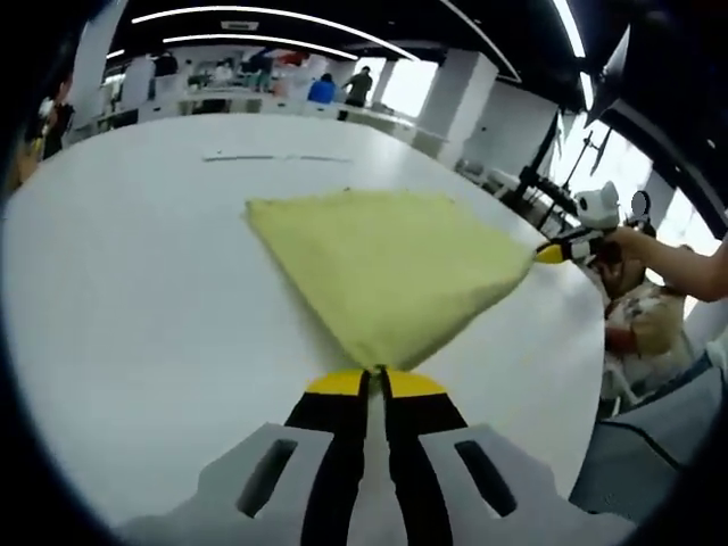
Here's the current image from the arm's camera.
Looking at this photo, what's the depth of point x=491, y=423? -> 118 millimeters.
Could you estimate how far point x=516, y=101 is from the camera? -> 3325 millimeters.
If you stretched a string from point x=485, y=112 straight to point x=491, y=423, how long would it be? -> 5499 millimeters.
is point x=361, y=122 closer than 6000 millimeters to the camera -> Yes.
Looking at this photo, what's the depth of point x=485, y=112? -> 3863 millimeters.
